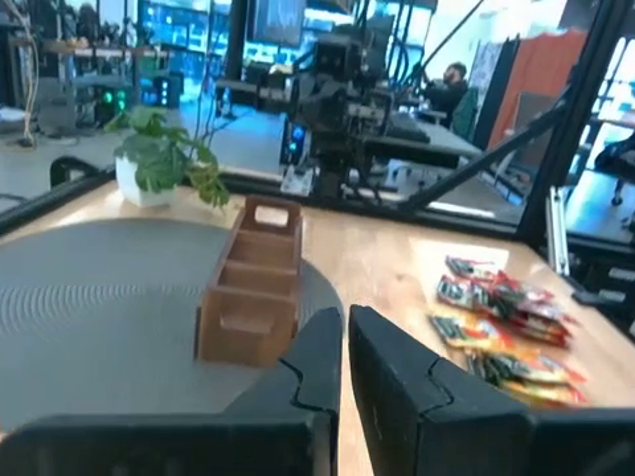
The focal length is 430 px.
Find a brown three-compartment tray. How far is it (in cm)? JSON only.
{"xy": [253, 277], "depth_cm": 37.6}
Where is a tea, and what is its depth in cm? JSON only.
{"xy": [504, 325], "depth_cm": 46.5}
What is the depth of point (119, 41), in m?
3.63
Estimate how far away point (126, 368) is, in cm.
32.4
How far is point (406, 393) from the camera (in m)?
0.07
